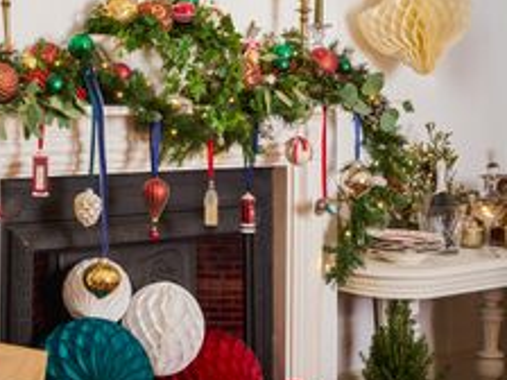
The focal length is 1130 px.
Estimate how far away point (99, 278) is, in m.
3.16
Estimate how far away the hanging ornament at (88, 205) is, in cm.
316.0
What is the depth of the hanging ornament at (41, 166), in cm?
307.4
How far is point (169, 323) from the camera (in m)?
3.30
